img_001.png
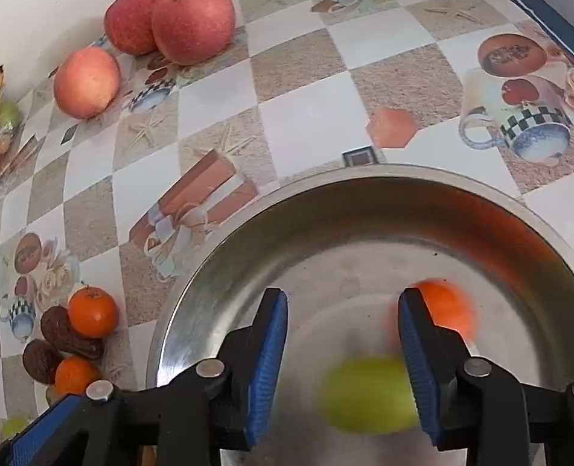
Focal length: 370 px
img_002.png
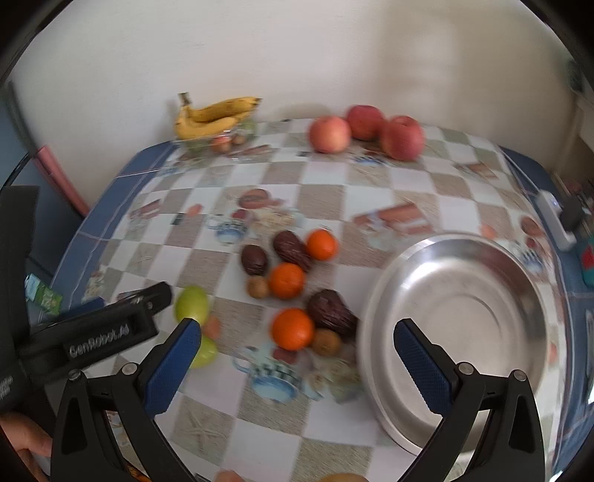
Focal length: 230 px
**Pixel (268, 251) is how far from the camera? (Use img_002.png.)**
about 26.3 cm

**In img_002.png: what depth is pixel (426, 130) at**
about 35.3 cm

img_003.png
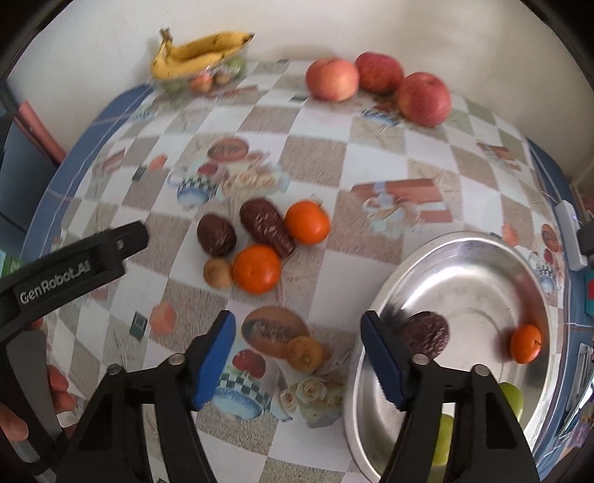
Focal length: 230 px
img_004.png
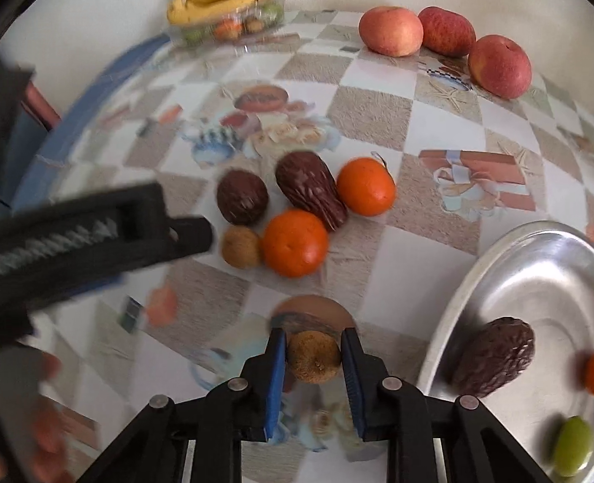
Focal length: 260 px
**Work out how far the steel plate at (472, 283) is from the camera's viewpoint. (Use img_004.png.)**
about 10.0 cm

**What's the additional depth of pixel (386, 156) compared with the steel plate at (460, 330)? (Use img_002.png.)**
about 15.4 cm

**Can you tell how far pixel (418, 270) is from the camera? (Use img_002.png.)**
about 20.7 cm

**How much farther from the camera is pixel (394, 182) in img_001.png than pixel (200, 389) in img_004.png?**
4.2 cm

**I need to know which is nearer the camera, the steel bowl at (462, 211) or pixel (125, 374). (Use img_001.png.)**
the steel bowl at (462, 211)

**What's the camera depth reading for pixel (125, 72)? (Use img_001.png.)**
about 33.0 cm

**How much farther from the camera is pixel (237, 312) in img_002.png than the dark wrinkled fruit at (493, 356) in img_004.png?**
13.8 cm

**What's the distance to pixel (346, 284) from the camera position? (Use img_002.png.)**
about 22.6 cm

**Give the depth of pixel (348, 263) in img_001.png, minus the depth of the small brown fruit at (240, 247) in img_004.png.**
5.6 cm

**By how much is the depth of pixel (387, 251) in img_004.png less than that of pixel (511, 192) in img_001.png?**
3.0 cm

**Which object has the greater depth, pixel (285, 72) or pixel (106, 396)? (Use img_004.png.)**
pixel (285, 72)

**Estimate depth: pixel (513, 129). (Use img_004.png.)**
about 15.7 cm

